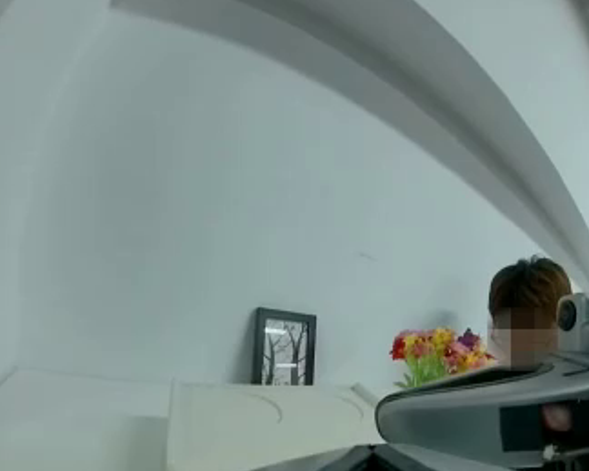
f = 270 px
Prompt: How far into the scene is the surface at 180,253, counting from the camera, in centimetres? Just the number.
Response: 44.3

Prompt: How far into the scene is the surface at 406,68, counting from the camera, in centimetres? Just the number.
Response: 60.5

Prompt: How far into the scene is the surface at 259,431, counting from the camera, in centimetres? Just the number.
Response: 21.3

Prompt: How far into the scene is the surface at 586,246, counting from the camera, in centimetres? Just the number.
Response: 101.0

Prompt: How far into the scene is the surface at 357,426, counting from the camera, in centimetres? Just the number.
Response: 24.3

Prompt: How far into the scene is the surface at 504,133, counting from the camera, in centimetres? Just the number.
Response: 65.3

